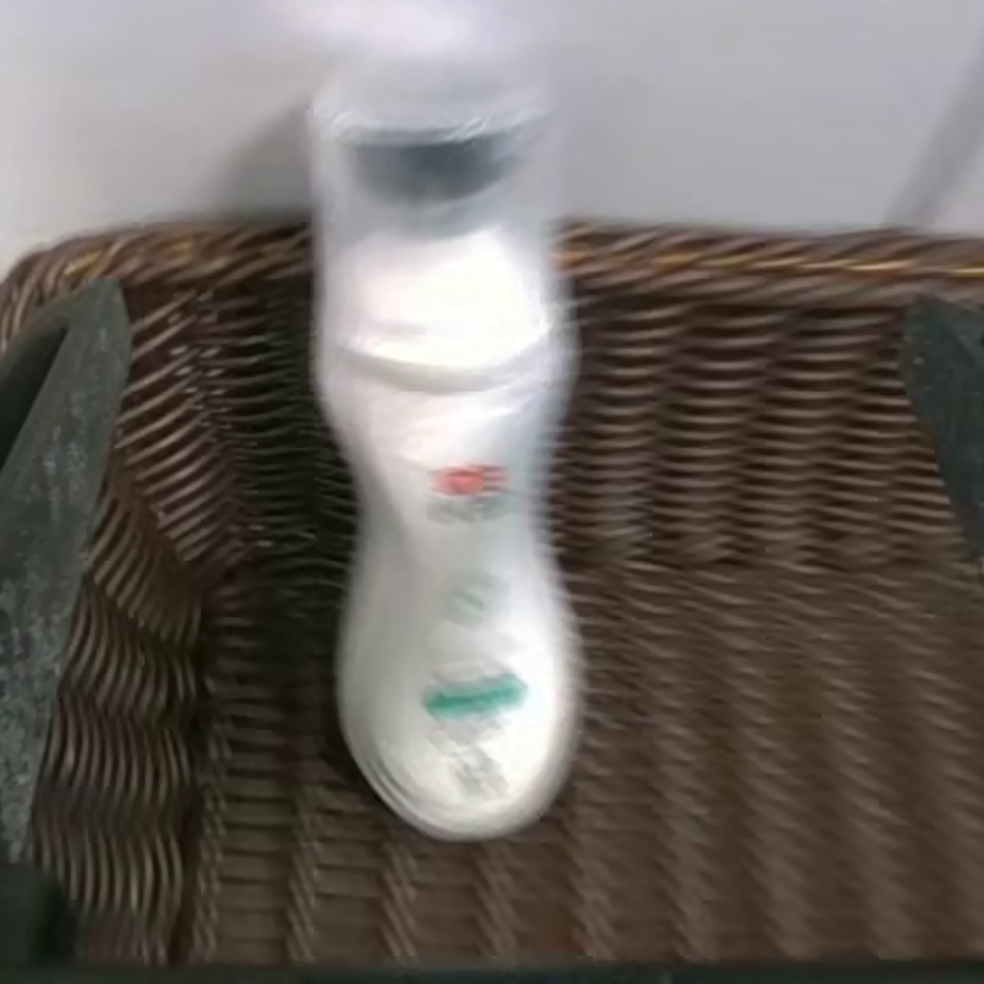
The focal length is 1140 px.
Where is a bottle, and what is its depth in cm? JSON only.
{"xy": [447, 342], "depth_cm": 18.6}
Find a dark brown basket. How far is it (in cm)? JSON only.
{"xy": [815, 813], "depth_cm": 26.3}
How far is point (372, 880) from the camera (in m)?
0.252
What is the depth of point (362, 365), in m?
0.188
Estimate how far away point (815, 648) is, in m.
0.286
